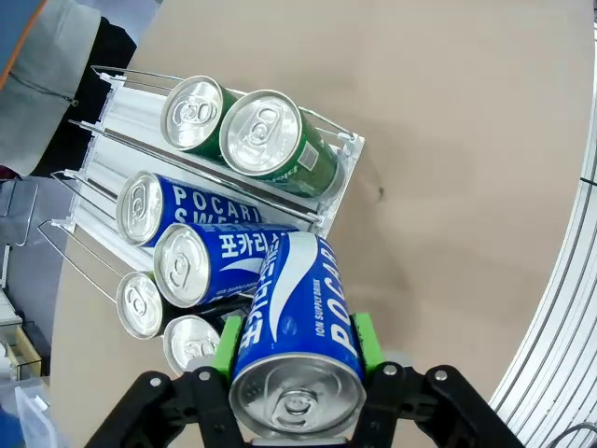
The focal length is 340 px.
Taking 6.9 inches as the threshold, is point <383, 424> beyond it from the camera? No.
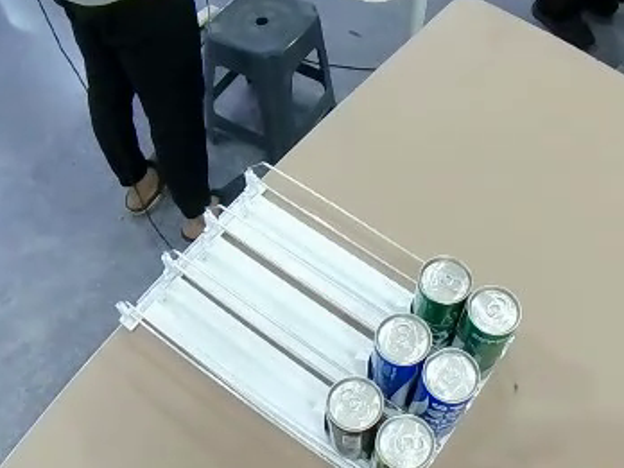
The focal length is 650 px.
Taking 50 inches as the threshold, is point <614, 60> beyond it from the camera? Yes.
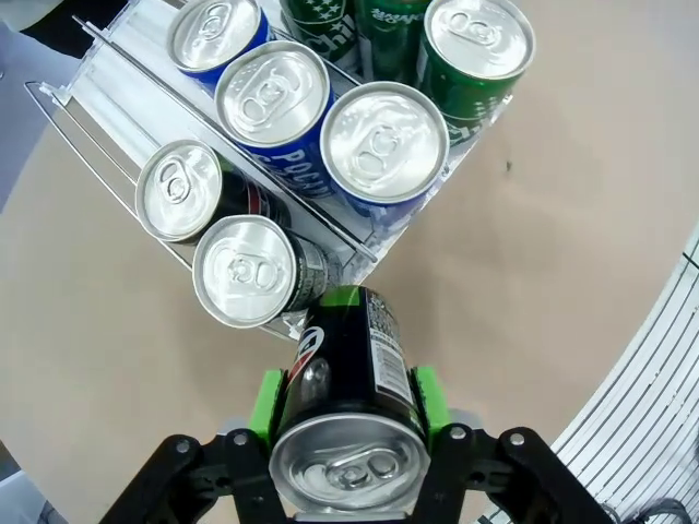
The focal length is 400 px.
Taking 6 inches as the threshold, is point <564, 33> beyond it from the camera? Yes.
